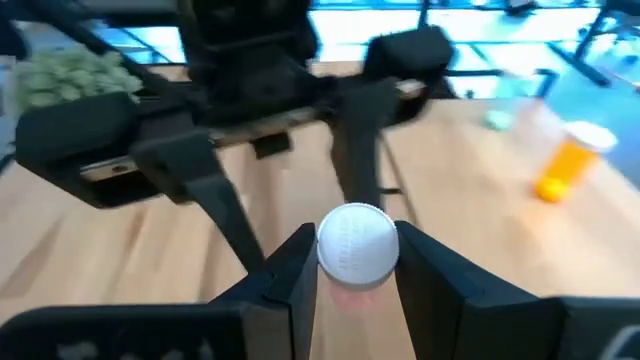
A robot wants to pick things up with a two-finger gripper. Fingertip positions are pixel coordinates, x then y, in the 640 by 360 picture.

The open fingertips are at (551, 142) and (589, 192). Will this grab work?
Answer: Yes

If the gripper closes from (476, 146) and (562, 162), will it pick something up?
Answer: No

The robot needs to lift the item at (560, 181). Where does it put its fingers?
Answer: [[533, 148], [601, 182]]

